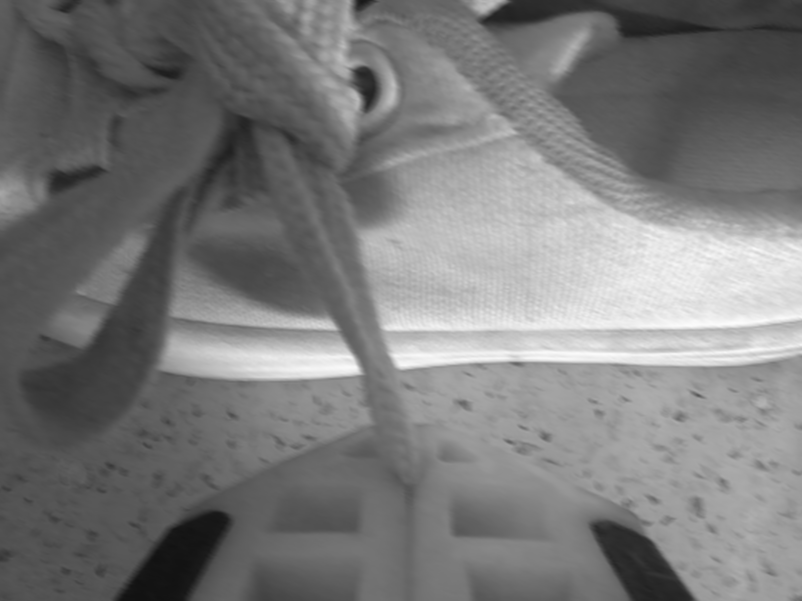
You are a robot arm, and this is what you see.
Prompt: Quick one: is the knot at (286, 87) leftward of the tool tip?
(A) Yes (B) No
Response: (A) Yes

